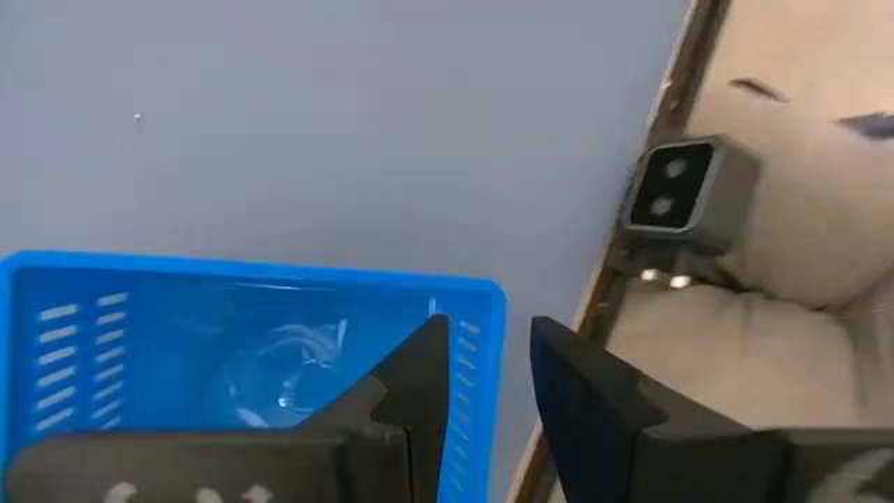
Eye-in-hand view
Prompt: I'm trying to aim at the blue basket at <211, 351> — tell me the sideways and up/down shift. Use cm.
Response: Left: 11.2 centimetres / down: 4.8 centimetres

Prompt: Is the gripper going to be short of the blue basket at <211, 351> even after moving 15 centimetres in the direction it points? Return a boolean.
Response: False

